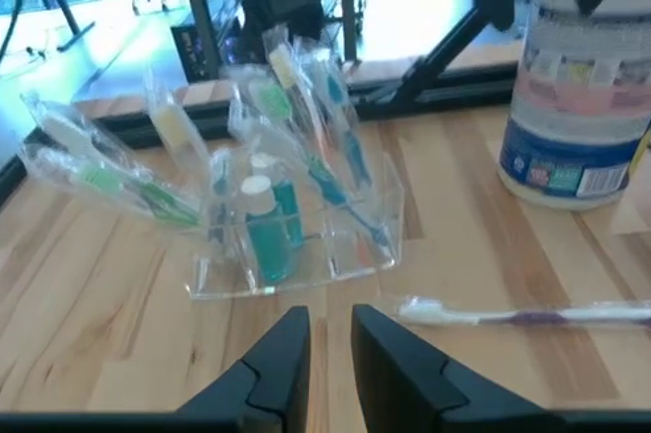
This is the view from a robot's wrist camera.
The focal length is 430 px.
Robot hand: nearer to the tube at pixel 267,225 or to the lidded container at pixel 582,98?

The tube.

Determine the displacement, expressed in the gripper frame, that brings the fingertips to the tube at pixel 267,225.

Left 3.1 cm, down 4.2 cm and forward 20.8 cm.

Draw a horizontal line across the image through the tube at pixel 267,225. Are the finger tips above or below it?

Below.

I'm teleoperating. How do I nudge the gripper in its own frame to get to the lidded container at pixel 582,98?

Right 19.6 cm, up 4.9 cm and forward 22.5 cm.

